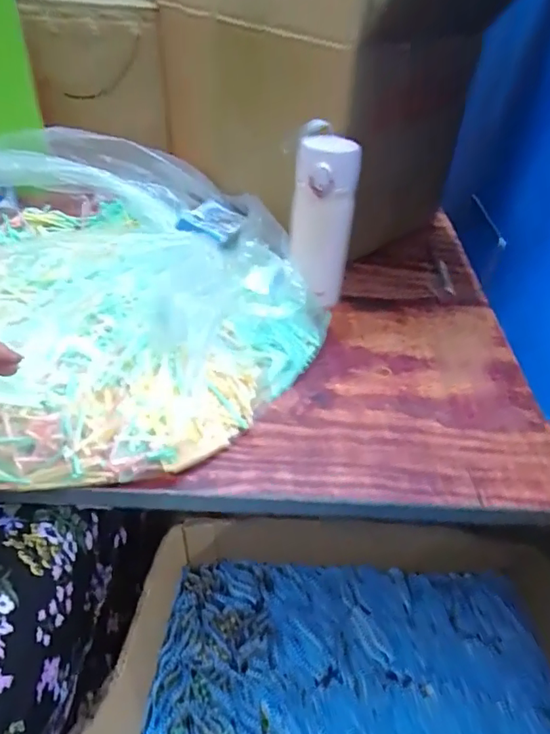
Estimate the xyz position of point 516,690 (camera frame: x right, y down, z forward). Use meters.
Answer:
(0.256, 0.343, 0.541)

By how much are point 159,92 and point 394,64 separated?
1.646 ft

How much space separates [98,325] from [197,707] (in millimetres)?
398

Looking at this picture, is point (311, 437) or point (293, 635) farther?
point (293, 635)

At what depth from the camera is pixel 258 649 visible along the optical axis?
56.2 centimetres

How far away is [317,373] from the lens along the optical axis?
533 mm

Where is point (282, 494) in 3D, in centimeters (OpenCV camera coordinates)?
(0.6, 10.7, 42.7)

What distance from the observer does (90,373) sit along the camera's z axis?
0.452 meters

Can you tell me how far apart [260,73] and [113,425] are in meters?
0.673

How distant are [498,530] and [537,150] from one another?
0.456 meters

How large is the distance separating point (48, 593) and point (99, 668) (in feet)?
0.672

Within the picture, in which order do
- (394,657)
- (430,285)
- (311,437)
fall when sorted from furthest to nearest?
(430,285) > (394,657) > (311,437)

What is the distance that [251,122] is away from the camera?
99.8 cm

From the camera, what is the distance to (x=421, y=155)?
0.663 meters

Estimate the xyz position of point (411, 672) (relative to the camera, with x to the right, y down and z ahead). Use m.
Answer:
(0.148, 0.333, 0.556)

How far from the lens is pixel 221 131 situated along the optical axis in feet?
3.341

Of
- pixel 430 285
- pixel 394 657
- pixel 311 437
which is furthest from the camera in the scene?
pixel 430 285

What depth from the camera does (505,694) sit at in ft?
1.778

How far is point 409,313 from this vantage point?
0.617 meters

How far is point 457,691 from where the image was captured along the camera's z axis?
54.6 cm

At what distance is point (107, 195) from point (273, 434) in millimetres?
462

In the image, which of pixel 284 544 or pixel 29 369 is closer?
pixel 29 369

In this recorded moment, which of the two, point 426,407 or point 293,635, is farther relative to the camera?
point 293,635
